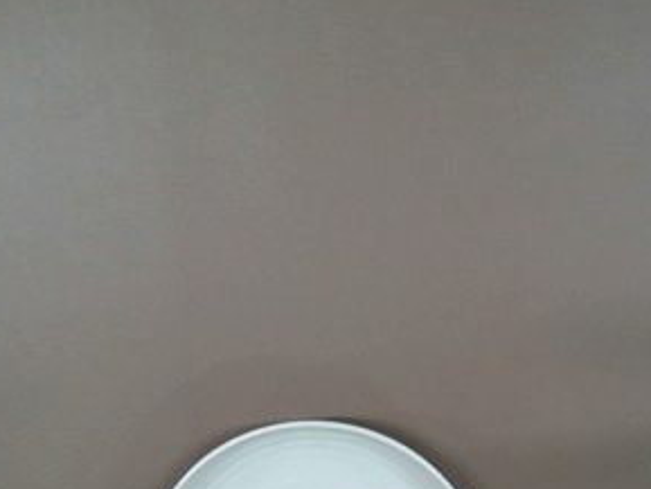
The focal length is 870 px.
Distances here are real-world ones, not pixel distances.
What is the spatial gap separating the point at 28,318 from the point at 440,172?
253 millimetres

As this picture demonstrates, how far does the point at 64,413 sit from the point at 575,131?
1.103 feet

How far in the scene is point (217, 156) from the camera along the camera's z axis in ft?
1.641

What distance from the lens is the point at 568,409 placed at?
1.625 ft

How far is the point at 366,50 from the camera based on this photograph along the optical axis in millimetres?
493

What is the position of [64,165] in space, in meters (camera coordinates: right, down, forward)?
(-0.148, -0.044, 0.505)

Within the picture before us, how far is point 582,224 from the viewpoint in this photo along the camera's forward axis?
1.609 feet

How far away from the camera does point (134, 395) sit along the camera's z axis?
510mm

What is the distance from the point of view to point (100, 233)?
0.506m

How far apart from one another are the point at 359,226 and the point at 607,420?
7.16 inches

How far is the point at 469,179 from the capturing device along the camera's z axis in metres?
0.493

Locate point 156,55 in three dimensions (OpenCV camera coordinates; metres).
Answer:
(-0.094, -0.104, 0.499)

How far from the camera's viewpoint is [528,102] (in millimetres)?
489

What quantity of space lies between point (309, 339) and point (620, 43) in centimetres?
23.6

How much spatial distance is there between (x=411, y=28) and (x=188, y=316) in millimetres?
204

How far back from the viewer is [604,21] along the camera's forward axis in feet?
1.592

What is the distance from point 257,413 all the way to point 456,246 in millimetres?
150

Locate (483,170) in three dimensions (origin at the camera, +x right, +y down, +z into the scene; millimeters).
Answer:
(88, -40, 492)
